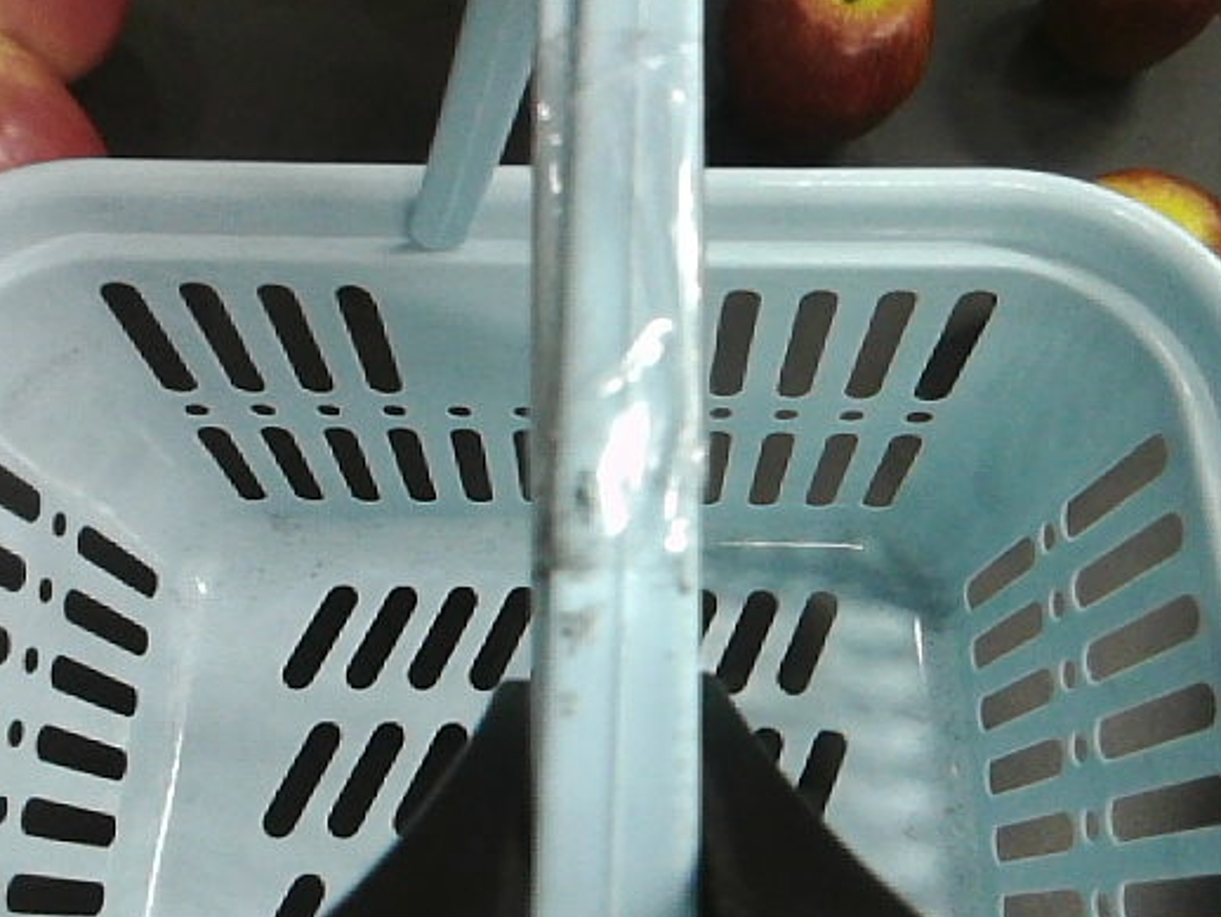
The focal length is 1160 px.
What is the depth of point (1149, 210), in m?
0.228
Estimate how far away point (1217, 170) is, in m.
0.476
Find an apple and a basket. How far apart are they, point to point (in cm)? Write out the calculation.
Apple: pixel (826, 24), depth ~ 39.6 cm
Basket: pixel (206, 425), depth ~ 30.7 cm
Difference across the image ~ 22.8 cm
Depth difference = 39.6 - 30.7 = 8.9 cm
Distance = sqrt(difference across the image**2 + depth difference**2) = sqrt(22.8**2 + 8.9**2) = 24.5 cm
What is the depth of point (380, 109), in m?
0.468
